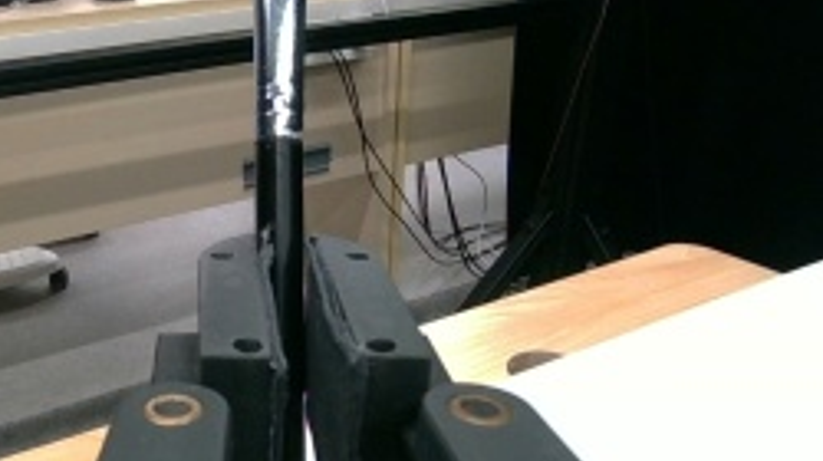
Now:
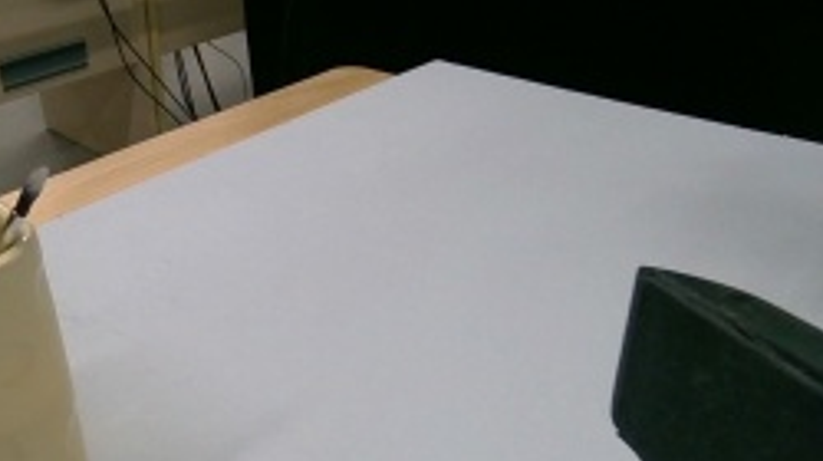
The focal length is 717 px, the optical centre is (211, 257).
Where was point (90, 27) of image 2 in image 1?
[337, 133]
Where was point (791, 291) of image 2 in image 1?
out of view
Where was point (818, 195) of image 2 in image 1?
out of view
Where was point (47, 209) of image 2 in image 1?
hidden
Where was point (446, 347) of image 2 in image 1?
out of view
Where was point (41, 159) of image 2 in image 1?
hidden
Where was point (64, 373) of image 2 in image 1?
out of view
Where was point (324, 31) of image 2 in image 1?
[598, 160]
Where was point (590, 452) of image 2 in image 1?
out of view
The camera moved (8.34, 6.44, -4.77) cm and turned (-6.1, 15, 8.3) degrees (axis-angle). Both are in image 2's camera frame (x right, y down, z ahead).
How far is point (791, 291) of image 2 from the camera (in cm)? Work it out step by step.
Match in image 1: out of view, so can't triangulate
Depth ≈ 33.5 cm
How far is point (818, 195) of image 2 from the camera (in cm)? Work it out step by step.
Match in image 1: out of view, so can't triangulate
Depth ≈ 40.6 cm
